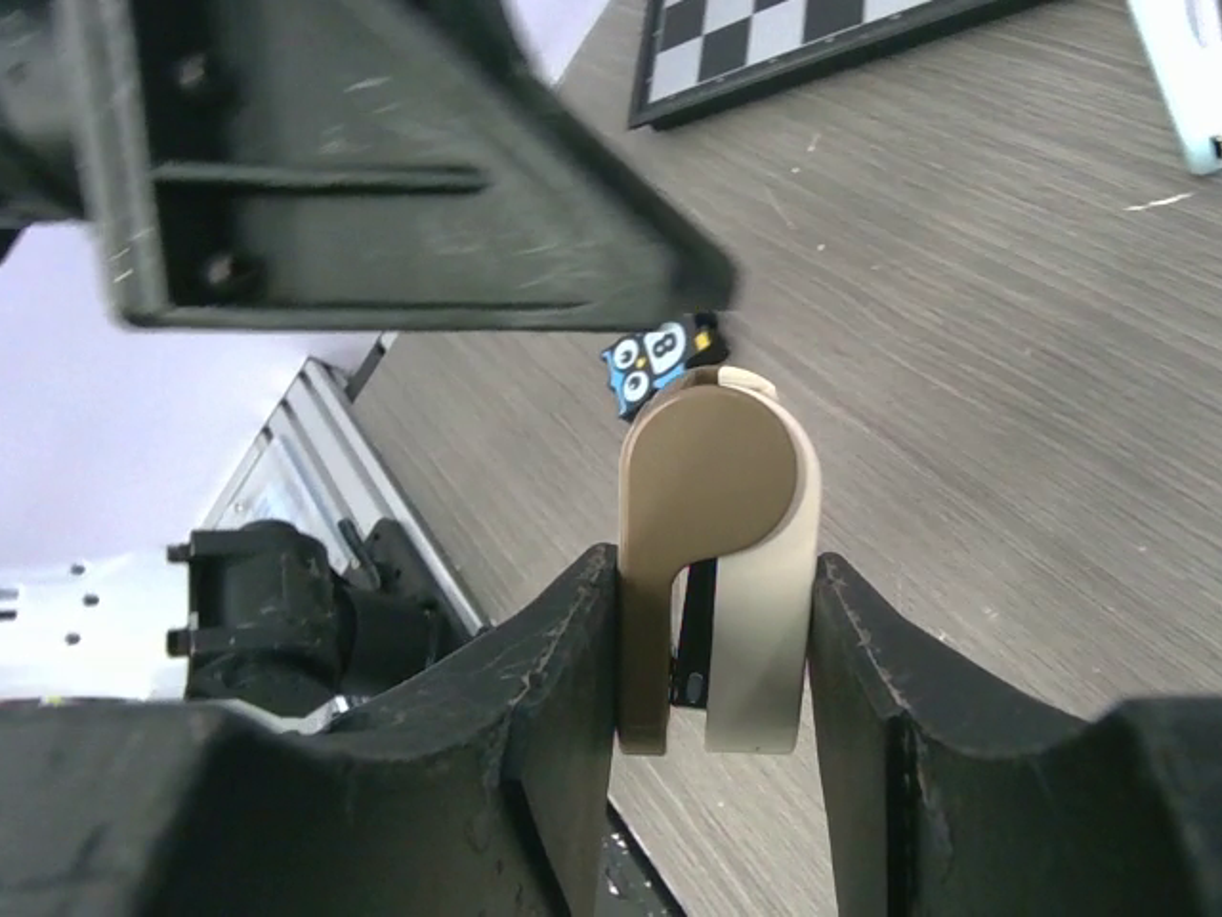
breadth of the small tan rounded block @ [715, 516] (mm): 30
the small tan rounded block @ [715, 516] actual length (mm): 61
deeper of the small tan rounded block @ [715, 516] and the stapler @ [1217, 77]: stapler
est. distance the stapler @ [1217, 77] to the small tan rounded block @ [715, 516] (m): 0.312
